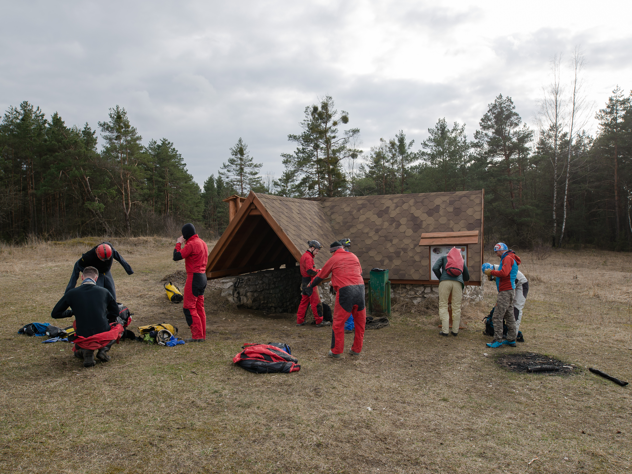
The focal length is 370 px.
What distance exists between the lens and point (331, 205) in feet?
38.9

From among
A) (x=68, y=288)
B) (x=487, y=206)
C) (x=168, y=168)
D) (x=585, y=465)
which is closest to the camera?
(x=585, y=465)

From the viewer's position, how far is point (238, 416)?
3.77 m

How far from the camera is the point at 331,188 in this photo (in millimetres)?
27922

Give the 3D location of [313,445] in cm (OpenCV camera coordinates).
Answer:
(-2, 187, 329)

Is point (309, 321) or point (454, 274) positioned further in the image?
point (309, 321)

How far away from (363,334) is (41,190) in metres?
29.6

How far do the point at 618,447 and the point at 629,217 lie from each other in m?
28.4

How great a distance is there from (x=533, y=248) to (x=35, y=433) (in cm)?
2733

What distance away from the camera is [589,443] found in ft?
11.1

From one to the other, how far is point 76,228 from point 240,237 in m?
26.5

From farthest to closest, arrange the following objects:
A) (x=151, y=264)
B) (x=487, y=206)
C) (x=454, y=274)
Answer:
1. (x=487, y=206)
2. (x=151, y=264)
3. (x=454, y=274)

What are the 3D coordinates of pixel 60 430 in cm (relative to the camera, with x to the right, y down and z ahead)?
(-231, 174, 332)

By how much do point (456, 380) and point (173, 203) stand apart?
3633 cm

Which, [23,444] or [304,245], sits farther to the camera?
[304,245]

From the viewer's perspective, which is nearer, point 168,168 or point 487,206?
point 487,206

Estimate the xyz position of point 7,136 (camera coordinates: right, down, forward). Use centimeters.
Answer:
(-2321, -760, 2766)

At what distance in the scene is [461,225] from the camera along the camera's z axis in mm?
9648

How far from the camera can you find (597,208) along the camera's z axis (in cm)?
2848

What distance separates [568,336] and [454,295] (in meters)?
2.35

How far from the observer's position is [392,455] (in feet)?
10.4

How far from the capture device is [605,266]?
1906 cm

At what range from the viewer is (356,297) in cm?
560
